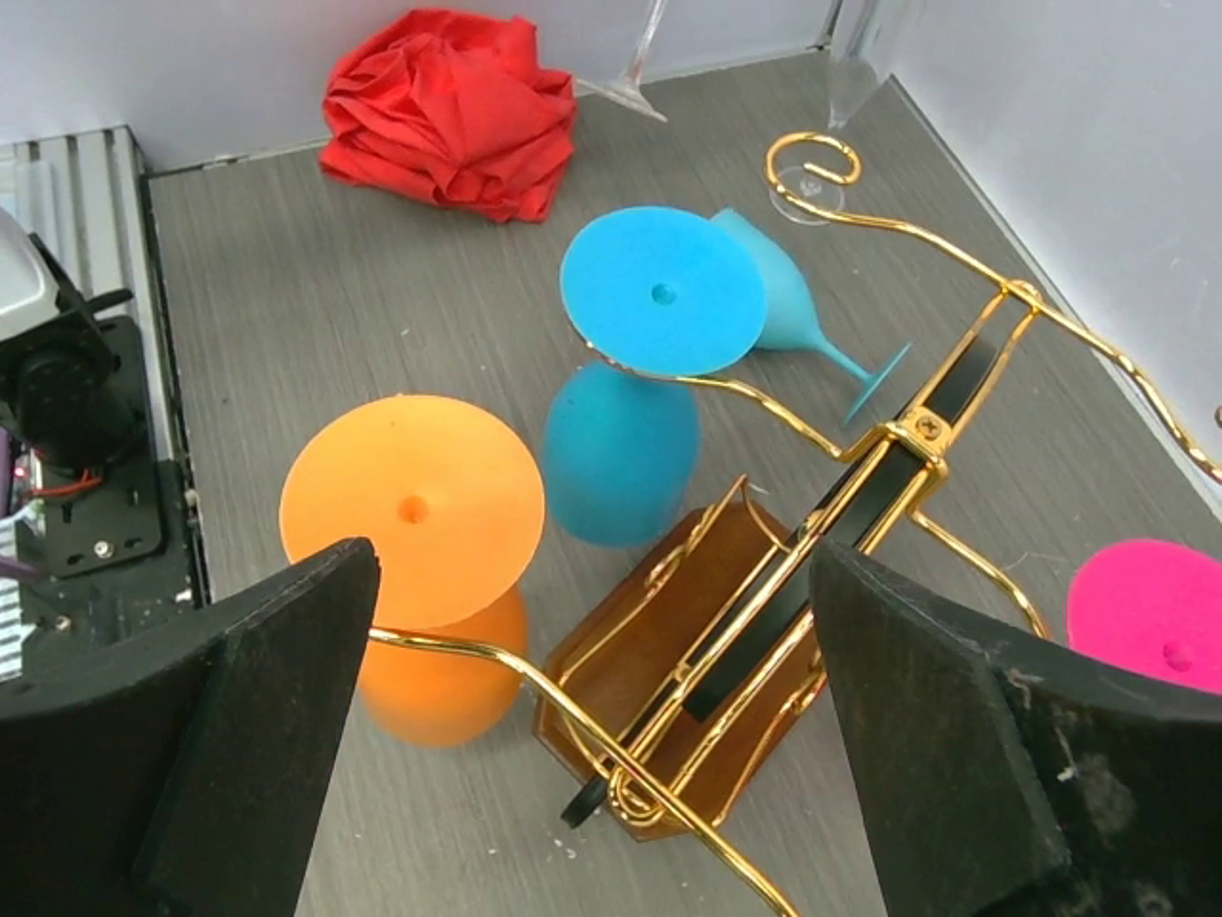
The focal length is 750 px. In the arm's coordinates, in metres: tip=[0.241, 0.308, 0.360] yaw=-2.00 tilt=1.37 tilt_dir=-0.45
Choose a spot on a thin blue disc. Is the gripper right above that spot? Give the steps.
Thin blue disc: at (659, 287)
Where the gripper would land: (541, 769)
Error right in the picture ~ 0.030 m
Error up in the picture ~ 0.132 m
Picture right, in the arm's axes = (cos(yaw), sin(yaw)) = (cos(-2.00), sin(-2.00)) = (-0.416, -0.909)
Picture up, in the arm's axes = (-sin(yaw), cos(yaw)) = (0.909, -0.416)
Move = error right * picture right + error up * picture up = 0.030 * (-0.416, -0.909) + 0.132 * (0.909, -0.416) = (0.108, -0.082) m
New position = tip + move = (0.241, 0.308) + (0.108, -0.082) = (0.349, 0.226) m
Length of the move = sqrt(0.108**2 + (-0.082)**2) = 0.136 m
Lined up (within 0.02 m)? 0.136 >= 0.02, so no
